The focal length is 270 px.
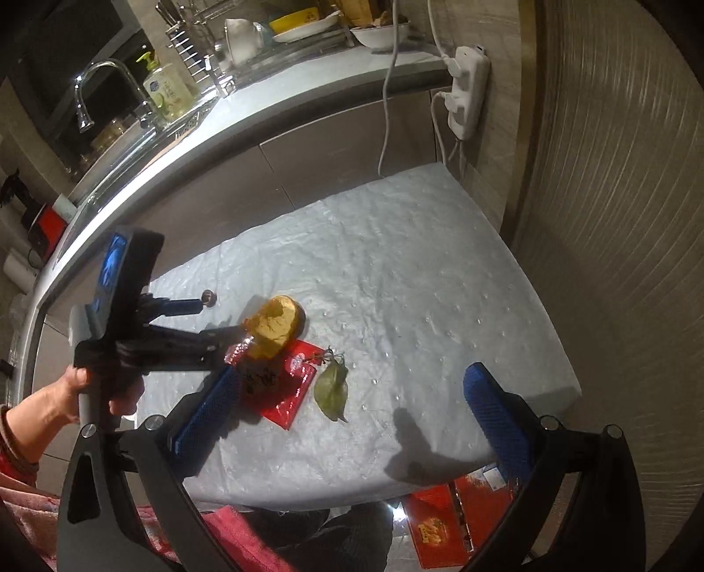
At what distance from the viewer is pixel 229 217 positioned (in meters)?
0.479

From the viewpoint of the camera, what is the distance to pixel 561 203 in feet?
0.672

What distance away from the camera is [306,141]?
15.51 inches

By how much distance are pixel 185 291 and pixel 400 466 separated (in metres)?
0.402

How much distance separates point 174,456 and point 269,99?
18.41 inches

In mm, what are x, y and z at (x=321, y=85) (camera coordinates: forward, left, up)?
(317, 44, 302)

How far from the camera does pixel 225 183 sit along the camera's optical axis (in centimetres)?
41.7

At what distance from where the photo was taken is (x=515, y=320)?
242mm

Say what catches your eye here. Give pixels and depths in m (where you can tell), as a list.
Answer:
- wrapper [286, 392]: 0.263 m
- faucet [79, 89]
- power strip [469, 93]: 0.283 m
- leaf [332, 390]: 0.250 m
- red box [433, 525]
- soap bottle [167, 90]: 0.525 m

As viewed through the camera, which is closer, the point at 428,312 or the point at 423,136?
the point at 428,312

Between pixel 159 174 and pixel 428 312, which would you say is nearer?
pixel 428 312

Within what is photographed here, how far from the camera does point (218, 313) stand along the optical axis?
1.139 feet

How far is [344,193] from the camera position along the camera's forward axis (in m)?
0.399

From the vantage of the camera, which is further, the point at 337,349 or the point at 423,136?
the point at 423,136

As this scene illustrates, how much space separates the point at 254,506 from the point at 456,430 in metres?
0.236

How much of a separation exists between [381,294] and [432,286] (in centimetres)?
5.7

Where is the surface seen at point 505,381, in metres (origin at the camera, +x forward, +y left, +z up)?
(0.216, -0.146, -0.087)

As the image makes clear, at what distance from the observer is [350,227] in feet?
1.179
